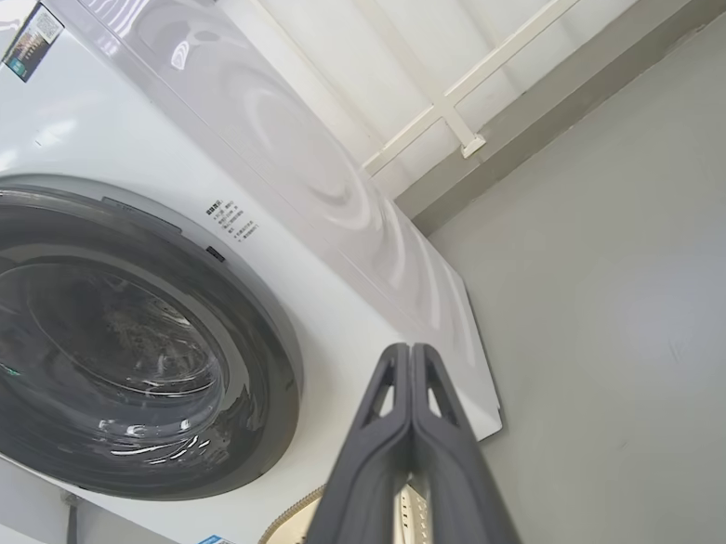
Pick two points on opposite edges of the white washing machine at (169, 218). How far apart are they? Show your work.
True size ≈ 65.1 cm
Edge pixels: (41, 473), (254, 50)
Size in the image = √((254 - 41)² + (473 - 50)²) = 474 px
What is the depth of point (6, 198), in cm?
38.6
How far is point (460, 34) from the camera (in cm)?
113.0
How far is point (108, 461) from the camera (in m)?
0.604
